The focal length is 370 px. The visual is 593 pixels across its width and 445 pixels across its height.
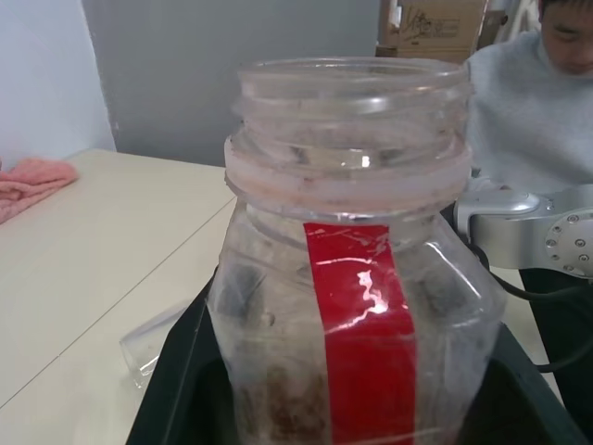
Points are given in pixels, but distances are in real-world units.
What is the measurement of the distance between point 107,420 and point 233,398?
25.7 centimetres

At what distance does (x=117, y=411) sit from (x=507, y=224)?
0.309 m

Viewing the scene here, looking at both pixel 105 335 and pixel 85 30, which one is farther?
pixel 85 30

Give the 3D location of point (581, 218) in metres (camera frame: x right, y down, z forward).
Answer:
(0.185, -0.005, 0.233)

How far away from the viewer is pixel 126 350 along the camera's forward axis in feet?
1.018

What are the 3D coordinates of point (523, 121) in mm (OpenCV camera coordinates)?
(372, -170, 589)

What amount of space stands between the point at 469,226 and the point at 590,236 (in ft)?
0.238

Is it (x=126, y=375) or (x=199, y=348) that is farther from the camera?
(x=126, y=375)

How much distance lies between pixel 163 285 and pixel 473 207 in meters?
0.306

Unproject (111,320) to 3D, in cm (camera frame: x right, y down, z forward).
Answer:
(-17.3, 8.9, 34.1)

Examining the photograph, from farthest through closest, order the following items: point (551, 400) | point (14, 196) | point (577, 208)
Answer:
point (14, 196) > point (577, 208) > point (551, 400)

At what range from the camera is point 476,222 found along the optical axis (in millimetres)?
263

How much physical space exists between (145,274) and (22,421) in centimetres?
16.9

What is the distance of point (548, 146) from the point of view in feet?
1.888

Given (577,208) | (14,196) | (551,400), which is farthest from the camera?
(14,196)

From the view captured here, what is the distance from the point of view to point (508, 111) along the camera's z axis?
0.601m

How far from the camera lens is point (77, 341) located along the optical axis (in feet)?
1.047

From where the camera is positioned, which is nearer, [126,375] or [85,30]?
[126,375]

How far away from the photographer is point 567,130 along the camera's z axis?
0.561 meters

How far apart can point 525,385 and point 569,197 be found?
0.243 meters

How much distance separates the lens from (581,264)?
24.2cm

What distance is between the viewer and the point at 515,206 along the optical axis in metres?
0.254

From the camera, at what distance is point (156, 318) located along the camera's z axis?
342 mm
